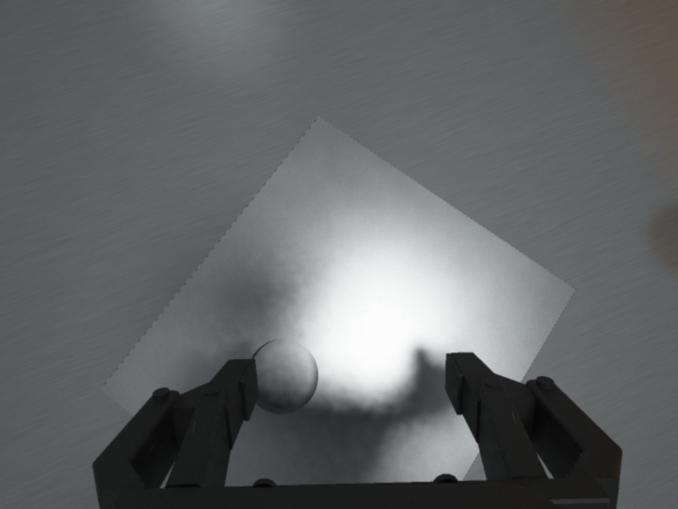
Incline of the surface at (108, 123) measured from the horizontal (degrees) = 0°
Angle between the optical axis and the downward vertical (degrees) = 11°
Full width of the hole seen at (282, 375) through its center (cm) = 3 cm
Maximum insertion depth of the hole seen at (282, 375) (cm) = 1 cm
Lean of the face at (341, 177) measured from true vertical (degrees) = 90°
